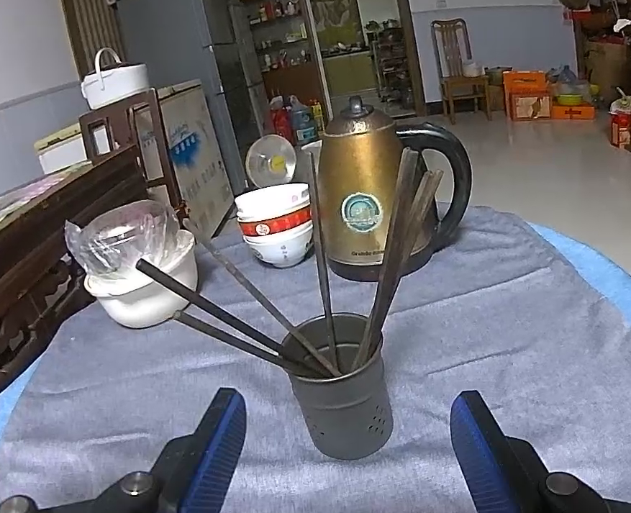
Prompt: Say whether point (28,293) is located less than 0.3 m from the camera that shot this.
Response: Nope.

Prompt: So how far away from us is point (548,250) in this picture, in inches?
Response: 22.0

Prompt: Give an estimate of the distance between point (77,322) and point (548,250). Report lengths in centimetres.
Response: 75.5

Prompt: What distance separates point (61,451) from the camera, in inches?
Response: 16.0

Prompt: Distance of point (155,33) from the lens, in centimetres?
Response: 265.0

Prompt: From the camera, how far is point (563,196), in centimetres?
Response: 212.4

